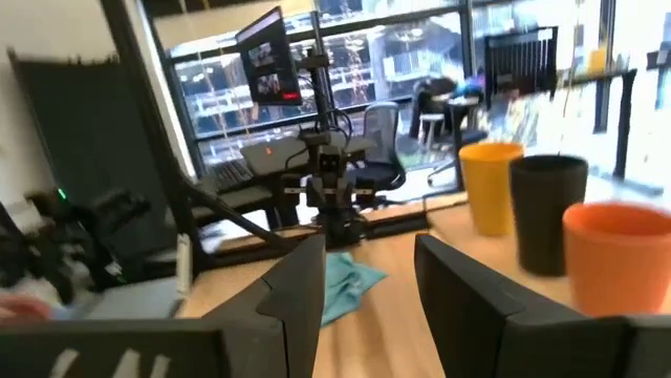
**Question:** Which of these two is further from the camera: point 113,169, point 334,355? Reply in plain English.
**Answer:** Of point 113,169 and point 334,355, the more distant from the viewpoint is point 113,169.

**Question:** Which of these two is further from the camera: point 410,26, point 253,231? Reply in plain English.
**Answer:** Of point 410,26 and point 253,231, the more distant from the viewpoint is point 410,26.

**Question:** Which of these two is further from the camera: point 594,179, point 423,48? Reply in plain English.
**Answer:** Of point 594,179 and point 423,48, the more distant from the viewpoint is point 423,48.

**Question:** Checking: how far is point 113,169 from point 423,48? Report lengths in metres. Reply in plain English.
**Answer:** Between point 113,169 and point 423,48, the distance is 3.27 m.

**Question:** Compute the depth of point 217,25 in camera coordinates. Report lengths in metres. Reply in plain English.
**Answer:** The distance from the camera to point 217,25 is 3.43 m.

